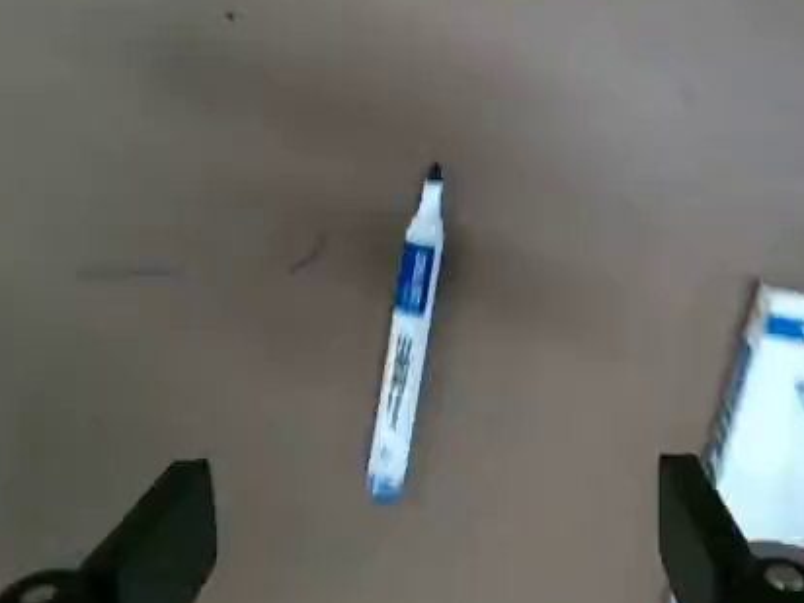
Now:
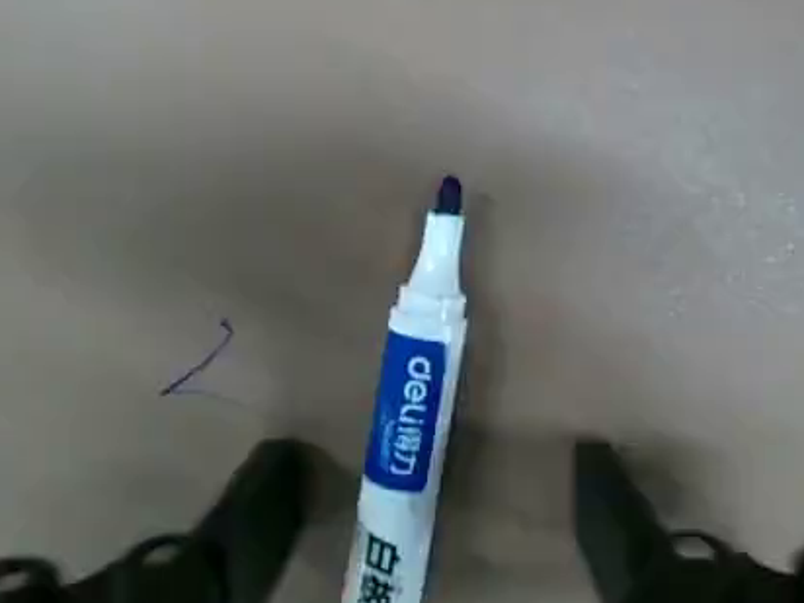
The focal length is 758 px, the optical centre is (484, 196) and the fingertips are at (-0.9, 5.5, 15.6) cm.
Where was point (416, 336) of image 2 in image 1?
[419, 244]
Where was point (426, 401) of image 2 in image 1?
[424, 273]
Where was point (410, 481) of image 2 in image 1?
[418, 309]
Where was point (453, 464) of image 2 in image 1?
[438, 299]
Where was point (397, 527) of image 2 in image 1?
[411, 329]
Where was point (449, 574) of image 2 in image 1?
[438, 347]
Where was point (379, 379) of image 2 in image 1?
[401, 265]
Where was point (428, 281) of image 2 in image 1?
[426, 216]
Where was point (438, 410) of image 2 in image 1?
[430, 278]
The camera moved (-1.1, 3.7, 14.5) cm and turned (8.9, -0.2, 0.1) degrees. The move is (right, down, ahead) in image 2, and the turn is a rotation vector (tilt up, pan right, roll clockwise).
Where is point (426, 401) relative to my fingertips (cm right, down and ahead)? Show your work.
Same point in image 1: (424, 273)
Lens distortion: small
With the camera's turn undone = (424, 273) rotated by (-8.9, 0.2, -0.1) degrees = (425, 395)
Disparity in y = 395 - 401 = -6 px, too small to triangulate
Depth ~ 13.9 cm
Right of the camera = (x - centre x) * depth / focal length = (426 - 484) * 13.9 / 758 = -1.1 cm
Down from the camera = (y - centre y) * depth / focal length = (401 - 196) * 13.9 / 758 = 3.8 cm
Offset = (right, down, depth) - fingertips = (-1.1, 3.8, 13.9) - (-0.9, 5.5, 15.6) = (-0.2, -1.7, -1.7) cm
Between the fingers? no
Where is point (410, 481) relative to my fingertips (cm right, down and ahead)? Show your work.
Same point in image 1: (418, 309)
Lens distortion: small
With the camera's turn undone = (418, 309) rotated by (-8.9, 0.2, -0.1) degrees = (419, 433)
Disparity in y = 433 - 481 = -48 px
Pixels from centre = 433 - 196 = 237 px
Depth = (focal length * move down - pixels from centre * move ahead) / disparity = (758 * 3.7 - 237 * 14.5) / (-48) = (2804.6 - 3436.5) / (-48) = -631.9 / (-48) = 13.2 cm
Right of the camera = (x - centre x) * depth / focal length = (410 - 484) * 13.2 / 758 = -1.3 cm
Down from the camera = (y - centre y) * depth / focal length = (481 - 196) * 13.2 / 758 = 5.0 cm
Offset = (right, down, depth) - fingertips = (-1.3, 5.0, 13.2) - (-0.9, 5.5, 15.6) = (-0.4, -0.5, -2.4) cm
Between the fingers? yes
